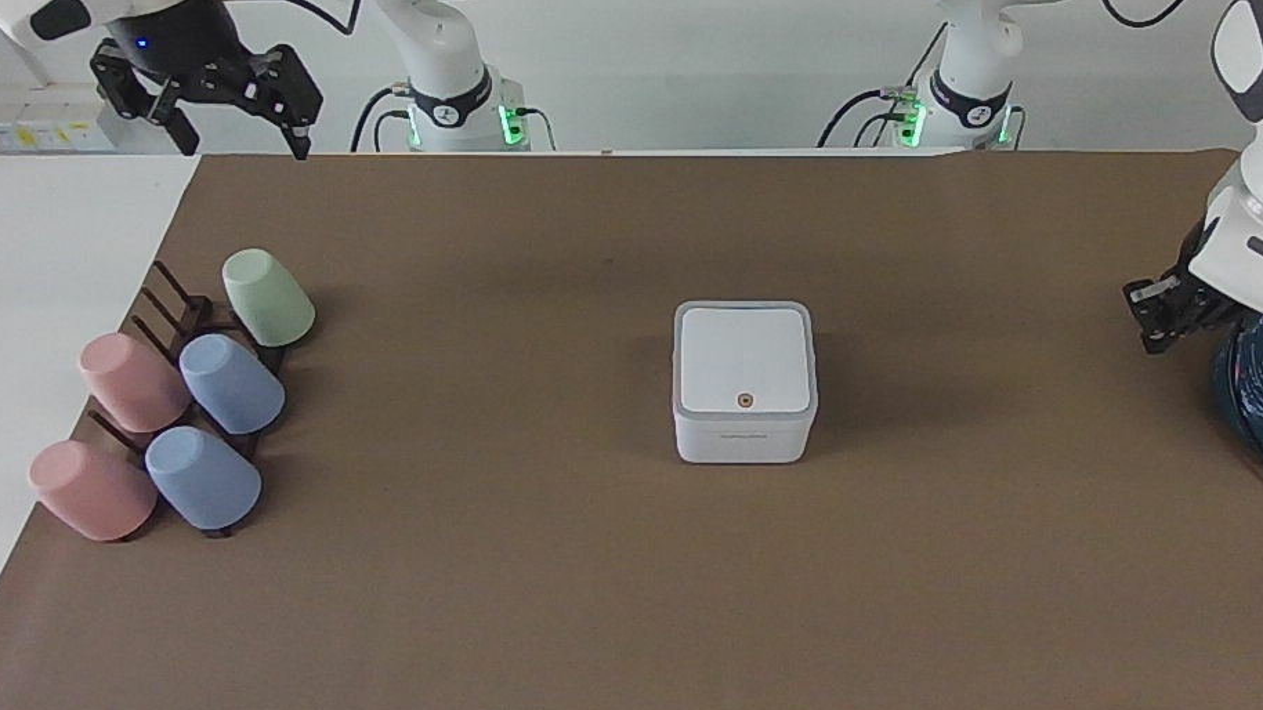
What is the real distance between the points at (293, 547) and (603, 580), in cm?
32.6
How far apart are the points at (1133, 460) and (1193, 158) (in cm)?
53.8
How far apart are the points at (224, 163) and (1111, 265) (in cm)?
123.9
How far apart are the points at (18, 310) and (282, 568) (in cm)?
52.5
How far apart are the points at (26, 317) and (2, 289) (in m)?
0.066
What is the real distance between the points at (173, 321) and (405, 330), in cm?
27.2
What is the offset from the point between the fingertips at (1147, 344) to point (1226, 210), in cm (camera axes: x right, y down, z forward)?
-4.2, -9.9, -19.3
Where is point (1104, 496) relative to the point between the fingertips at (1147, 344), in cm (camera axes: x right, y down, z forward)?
3.2, 17.3, 15.9
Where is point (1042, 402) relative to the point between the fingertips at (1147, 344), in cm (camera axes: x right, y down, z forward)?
-1.1, 7.6, 22.6
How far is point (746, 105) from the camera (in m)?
2.002
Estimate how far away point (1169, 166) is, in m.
1.244
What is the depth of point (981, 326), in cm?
107.1
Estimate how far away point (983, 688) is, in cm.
82.0
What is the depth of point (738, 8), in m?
1.777
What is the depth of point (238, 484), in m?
0.868
